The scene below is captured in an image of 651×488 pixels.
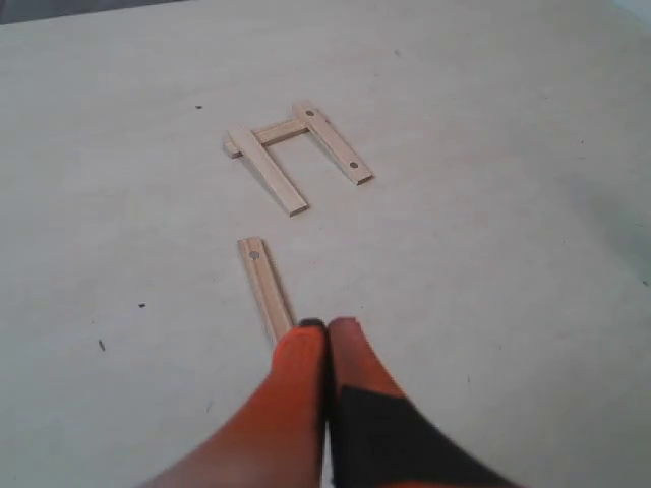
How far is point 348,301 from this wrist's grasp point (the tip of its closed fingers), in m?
0.262

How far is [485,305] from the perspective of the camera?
39.7 centimetres

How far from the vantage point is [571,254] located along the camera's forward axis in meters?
0.447

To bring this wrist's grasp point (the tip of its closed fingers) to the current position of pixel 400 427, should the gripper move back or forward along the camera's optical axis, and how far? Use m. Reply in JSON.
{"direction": "back", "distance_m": 0.046}

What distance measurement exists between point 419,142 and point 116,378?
352 mm

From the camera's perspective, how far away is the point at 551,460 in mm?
327

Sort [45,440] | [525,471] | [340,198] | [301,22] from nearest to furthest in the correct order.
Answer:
[45,440], [525,471], [340,198], [301,22]

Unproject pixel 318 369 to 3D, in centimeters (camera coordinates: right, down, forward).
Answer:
(-0.1, 2.7, 9.2)

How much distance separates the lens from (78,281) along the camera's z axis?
0.356 metres

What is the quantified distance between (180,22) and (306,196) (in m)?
0.295

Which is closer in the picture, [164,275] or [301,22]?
[164,275]

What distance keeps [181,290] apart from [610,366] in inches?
12.75

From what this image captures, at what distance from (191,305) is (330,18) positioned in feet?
1.452

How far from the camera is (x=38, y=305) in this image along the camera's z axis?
0.340 meters

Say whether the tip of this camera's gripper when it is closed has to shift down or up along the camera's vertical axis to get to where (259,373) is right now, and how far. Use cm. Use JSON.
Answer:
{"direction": "down", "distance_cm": 6.9}

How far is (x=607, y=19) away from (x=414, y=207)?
56.2 centimetres

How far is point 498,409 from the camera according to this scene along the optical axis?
344 millimetres

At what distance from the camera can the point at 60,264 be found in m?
0.362

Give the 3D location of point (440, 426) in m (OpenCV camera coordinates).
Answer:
(0.077, 0.134, 0.330)

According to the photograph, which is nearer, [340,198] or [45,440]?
[45,440]

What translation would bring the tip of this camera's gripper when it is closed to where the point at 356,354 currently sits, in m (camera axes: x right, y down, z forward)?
(0.005, -0.006, -0.023)

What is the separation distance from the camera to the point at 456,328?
379mm

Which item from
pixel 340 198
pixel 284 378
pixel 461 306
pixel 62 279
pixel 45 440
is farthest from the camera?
pixel 340 198

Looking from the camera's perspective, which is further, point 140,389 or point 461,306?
point 461,306

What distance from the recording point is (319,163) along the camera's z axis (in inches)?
18.53

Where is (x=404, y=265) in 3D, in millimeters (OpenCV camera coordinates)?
(66, 36, 410)

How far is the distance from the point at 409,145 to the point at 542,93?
0.723ft
